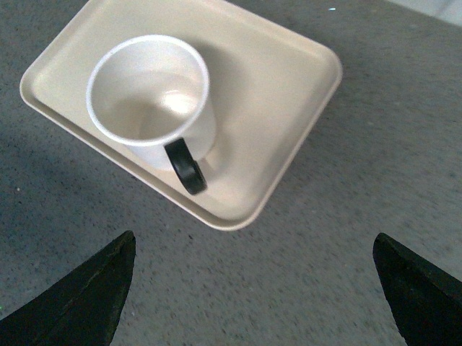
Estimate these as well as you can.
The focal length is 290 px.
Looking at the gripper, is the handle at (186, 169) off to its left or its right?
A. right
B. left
B
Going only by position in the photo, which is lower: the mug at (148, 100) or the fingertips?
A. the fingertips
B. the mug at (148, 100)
A
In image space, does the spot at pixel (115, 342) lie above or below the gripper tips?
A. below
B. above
A
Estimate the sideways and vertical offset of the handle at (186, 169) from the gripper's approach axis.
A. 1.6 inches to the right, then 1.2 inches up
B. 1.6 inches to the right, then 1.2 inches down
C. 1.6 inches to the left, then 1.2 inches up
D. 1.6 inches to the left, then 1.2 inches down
D
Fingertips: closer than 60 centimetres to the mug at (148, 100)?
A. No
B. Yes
B
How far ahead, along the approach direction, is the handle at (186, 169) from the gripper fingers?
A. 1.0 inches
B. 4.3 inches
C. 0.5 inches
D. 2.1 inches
B
